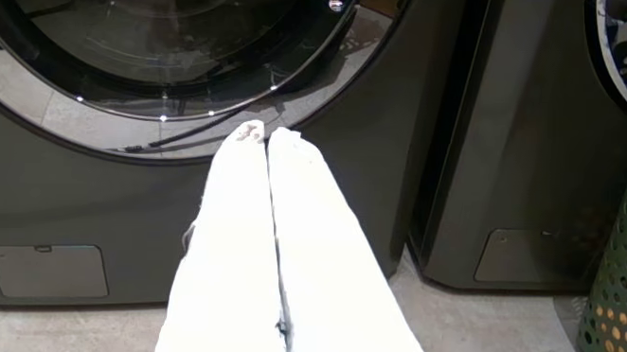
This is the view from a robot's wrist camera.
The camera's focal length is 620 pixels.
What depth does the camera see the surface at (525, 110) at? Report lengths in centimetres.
Approximately 79.7 cm
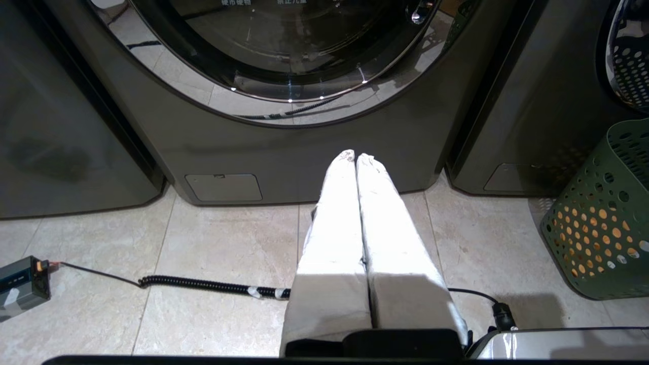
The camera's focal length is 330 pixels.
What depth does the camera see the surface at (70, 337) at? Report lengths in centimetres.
Approximately 68.6 cm
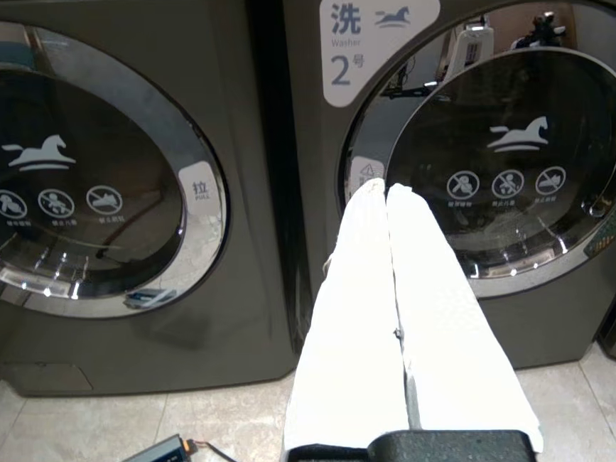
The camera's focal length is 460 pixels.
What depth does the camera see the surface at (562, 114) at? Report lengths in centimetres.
Approximately 66.4 cm
